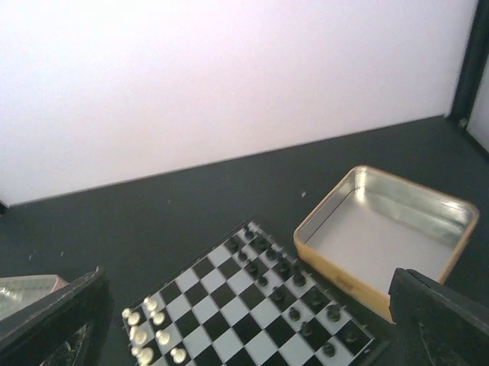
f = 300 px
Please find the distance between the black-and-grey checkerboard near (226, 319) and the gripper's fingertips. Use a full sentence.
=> From the fingertips, the distance to the black-and-grey checkerboard near (226, 319) comes to 14.0 inches.
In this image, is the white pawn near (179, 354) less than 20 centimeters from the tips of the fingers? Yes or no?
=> No
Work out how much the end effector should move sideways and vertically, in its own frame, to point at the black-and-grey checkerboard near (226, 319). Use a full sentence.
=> The alignment correction needed for the black-and-grey checkerboard near (226, 319) in gripper coordinates is 1.1 inches left and 11.0 inches down.
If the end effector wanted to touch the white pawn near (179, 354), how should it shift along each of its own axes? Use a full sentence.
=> In the end effector's own frame, reaching the white pawn near (179, 354) takes a move of 3.5 inches left, 12.2 inches down and 7.3 inches forward.
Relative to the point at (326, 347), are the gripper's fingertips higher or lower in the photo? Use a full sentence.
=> In the photo, the gripper's fingertips appear higher than the point at (326, 347).
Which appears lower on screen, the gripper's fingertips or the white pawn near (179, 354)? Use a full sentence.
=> In the picture, the white pawn near (179, 354) appears lower than the gripper's fingertips.
